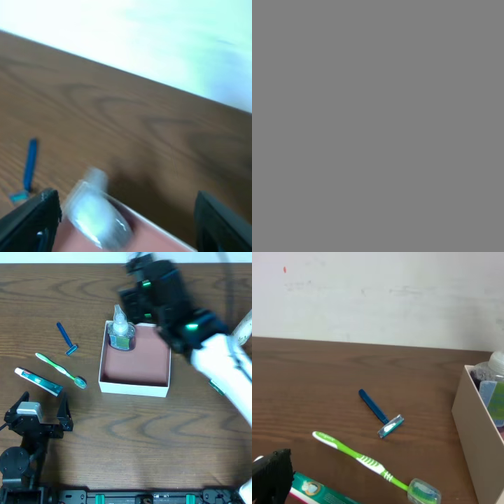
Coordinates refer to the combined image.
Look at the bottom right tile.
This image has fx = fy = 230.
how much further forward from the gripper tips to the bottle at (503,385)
20.1 cm.
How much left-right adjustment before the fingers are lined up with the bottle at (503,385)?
Right 14.5 cm.
